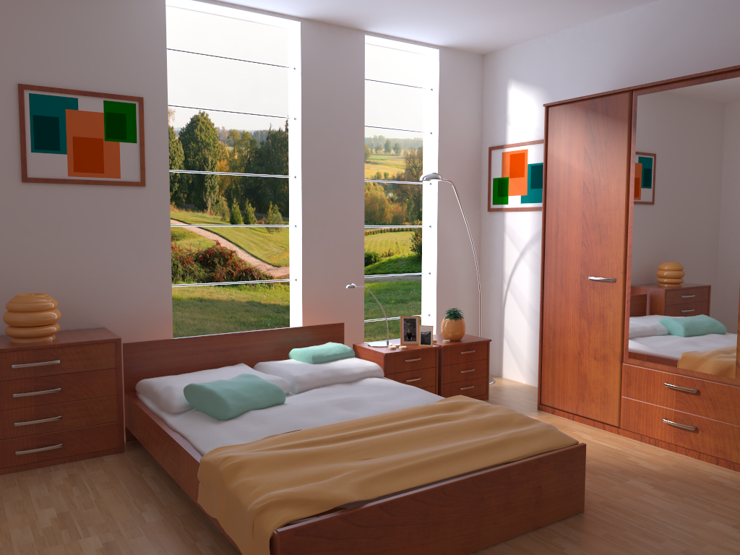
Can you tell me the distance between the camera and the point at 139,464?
128 inches

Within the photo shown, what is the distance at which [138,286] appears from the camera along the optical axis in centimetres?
381

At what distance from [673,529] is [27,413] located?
9.79 ft

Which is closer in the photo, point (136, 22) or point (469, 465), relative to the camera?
point (469, 465)

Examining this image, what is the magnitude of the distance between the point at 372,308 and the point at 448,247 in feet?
6.39

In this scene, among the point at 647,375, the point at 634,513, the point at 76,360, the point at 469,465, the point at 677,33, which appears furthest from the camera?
the point at 677,33

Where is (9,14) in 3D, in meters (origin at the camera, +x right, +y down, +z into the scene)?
(-1.89, -1.38, 3.35)

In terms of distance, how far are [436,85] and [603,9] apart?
1.33 meters

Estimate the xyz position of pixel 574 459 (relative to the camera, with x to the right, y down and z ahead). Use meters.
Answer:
(0.85, 0.76, 2.67)

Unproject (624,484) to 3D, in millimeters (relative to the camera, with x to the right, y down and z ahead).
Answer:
(1201, 976, 3023)

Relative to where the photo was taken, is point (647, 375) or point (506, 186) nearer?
point (647, 375)

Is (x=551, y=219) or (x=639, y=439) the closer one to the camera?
(x=639, y=439)

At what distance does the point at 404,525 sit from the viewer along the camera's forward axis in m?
2.19

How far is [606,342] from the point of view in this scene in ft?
12.4

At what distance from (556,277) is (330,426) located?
1.99 m

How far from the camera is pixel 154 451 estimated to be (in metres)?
3.08

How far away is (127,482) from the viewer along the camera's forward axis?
119 inches

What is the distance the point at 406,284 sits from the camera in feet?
22.8

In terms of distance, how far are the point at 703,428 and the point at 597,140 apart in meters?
1.70

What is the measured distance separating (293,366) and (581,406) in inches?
70.3

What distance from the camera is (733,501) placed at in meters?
2.84

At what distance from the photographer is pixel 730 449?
3.22 metres

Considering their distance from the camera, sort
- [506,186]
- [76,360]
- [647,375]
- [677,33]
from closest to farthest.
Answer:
[76,360] < [647,375] < [677,33] < [506,186]
